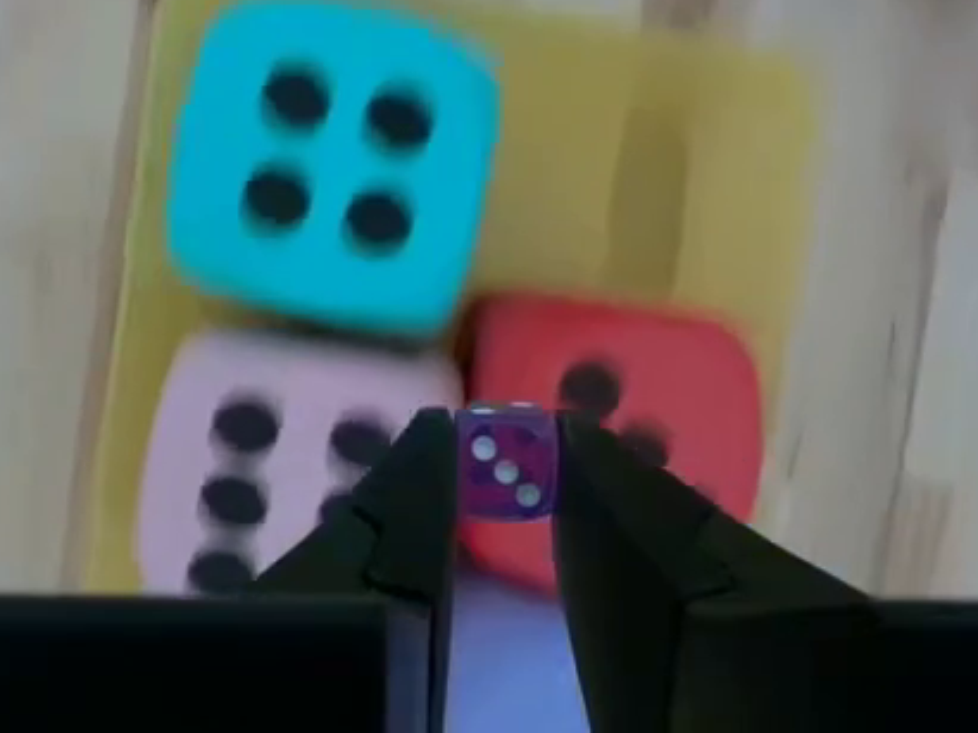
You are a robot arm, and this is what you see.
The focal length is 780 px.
Prompt: Which edge of the photo, right or left, is the blue die at (336,134) nearer to?
Response: left

Prompt: Turn this picture through a half turn: is the blue die at (336,134) then on the left or right of it?
Response: right

